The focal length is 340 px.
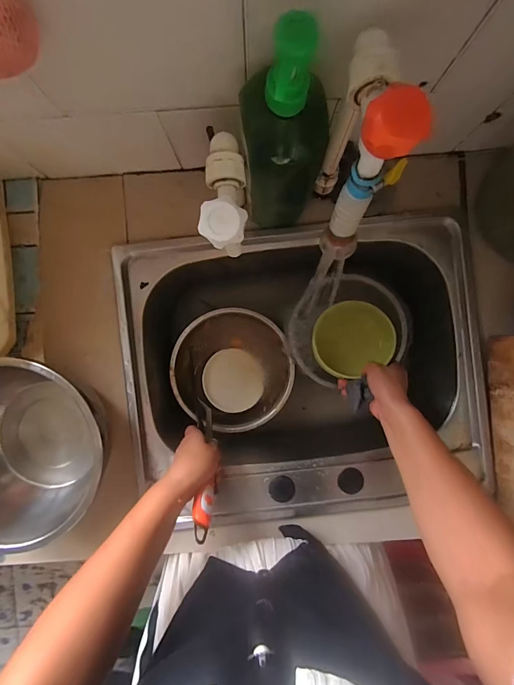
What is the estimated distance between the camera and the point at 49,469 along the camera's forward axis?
1.667 feet

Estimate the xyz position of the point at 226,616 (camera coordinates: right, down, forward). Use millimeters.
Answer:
(-25, 226, 280)

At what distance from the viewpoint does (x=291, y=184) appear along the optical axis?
419 mm

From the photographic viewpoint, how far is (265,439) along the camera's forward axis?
0.619 metres

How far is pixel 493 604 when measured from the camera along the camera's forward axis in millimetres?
279

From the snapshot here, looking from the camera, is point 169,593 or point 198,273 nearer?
point 169,593

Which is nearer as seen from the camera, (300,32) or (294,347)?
(300,32)

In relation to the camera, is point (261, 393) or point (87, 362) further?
point (261, 393)

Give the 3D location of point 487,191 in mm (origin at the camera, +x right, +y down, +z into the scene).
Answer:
(328, -215, 485)

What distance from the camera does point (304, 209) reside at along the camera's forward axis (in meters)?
0.487

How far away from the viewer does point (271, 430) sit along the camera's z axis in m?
0.634

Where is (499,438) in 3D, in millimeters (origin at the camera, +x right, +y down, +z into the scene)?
(348, 138, 488)

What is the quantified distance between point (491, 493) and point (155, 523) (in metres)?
0.468

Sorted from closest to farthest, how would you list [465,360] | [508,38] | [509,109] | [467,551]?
[467,551] < [508,38] < [509,109] < [465,360]

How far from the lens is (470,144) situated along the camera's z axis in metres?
0.485

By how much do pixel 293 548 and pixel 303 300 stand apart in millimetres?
368

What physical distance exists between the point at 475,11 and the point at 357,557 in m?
0.602

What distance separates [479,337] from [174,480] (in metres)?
0.464

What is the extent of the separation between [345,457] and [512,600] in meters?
0.255

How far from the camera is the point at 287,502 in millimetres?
507

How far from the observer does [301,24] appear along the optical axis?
0.725 ft

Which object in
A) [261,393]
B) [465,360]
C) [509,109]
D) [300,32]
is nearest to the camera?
[300,32]

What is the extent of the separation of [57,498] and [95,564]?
15.0 cm
